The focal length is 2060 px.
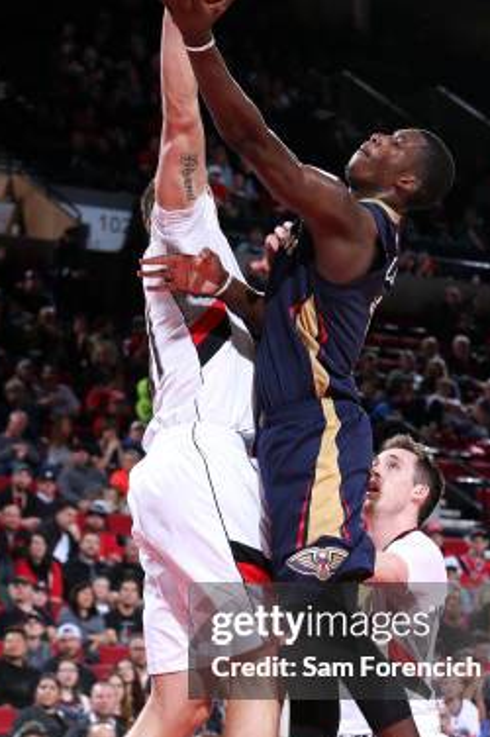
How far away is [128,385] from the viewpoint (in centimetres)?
1976

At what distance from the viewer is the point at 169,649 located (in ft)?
19.5

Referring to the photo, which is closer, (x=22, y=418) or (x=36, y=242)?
(x=22, y=418)

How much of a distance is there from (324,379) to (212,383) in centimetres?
45

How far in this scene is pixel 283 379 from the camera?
19.3 ft

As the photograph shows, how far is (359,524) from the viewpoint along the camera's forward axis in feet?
18.9

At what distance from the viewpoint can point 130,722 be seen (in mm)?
13045

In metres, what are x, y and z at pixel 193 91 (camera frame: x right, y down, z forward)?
(-0.15, -0.81, 6.04)

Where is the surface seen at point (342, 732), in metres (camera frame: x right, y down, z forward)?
(0.37, 1.38, 7.74)

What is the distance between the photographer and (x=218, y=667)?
19.0 feet

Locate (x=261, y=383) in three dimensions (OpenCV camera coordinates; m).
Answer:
(0.05, 0.04, 5.94)

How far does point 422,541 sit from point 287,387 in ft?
4.64

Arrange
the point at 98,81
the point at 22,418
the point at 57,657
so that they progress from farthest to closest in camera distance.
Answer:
the point at 98,81 > the point at 22,418 > the point at 57,657

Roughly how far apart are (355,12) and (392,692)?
26.5 meters

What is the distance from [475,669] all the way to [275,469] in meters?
7.11

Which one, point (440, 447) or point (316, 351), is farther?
point (440, 447)

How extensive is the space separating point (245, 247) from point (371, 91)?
7.34 meters

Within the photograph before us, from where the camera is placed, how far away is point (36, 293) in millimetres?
20829

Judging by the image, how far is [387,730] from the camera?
587 cm

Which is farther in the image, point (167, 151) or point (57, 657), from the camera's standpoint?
point (57, 657)

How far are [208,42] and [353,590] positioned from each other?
1578 mm

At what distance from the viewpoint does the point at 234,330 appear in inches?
246

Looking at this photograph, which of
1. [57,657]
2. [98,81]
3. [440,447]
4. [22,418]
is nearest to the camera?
[57,657]
